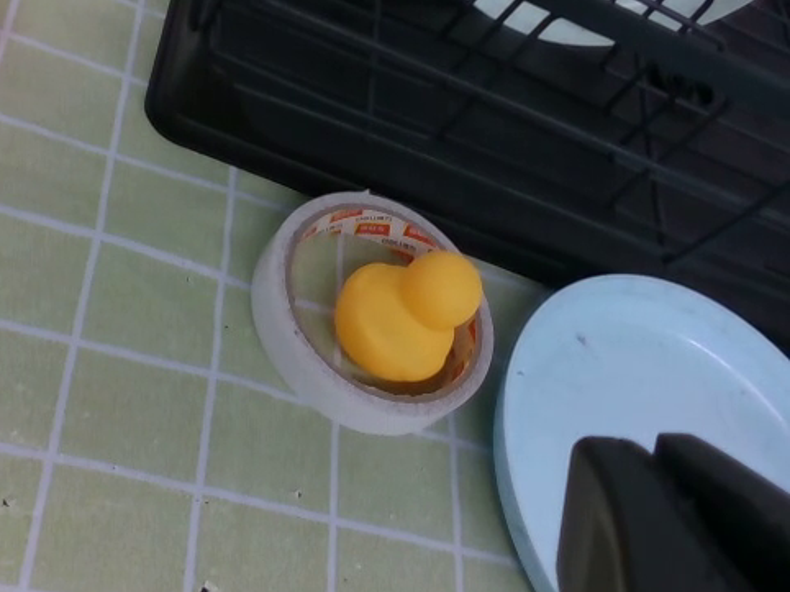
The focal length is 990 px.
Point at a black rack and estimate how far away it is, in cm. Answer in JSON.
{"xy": [325, 58], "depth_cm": 41.1}
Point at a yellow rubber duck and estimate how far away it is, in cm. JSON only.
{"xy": [399, 315], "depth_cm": 35.4}
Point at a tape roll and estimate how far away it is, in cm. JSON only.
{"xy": [307, 359], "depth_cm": 33.8}
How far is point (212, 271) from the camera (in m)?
0.36
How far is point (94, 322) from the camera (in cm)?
33.1
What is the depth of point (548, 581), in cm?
33.7
